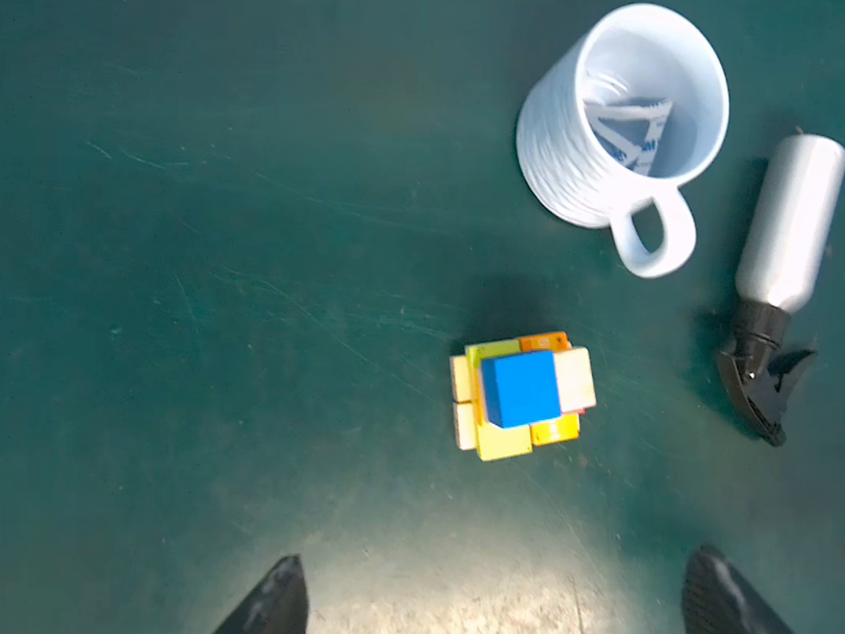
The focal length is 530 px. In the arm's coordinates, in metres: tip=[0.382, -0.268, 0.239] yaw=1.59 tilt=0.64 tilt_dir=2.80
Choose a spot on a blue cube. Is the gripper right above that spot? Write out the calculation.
Blue cube: pixel (517, 390)
Going straight down, the gripper lands at: (390, 417)
Gap right in the picture ≈ 0.051 m
Gap up in the picture ≈ 0.020 m
Picture right, in the arm's axes = (cos(yaw), sin(yaw)) = (cos(1.59), sin(1.59)) = (-0.019, 1.000)
Picture up, in the arm's axes = (-sin(yaw), cos(yaw)) = (-1.000, -0.019)
Move = gap right × picture right + gap up × picture up = 0.051 × (-0.019, 1.000) + 0.020 × (-1.000, -0.019) = (-0.021, 0.051) m
New position = tip + move = (0.382, -0.268) + (-0.021, 0.051) = (0.361, -0.217) m
Length of the move = √((-0.021)² + 0.051²) = 0.055 m
Lined up (within 0.02 m)? 0.055 ≥ 0.02, so no
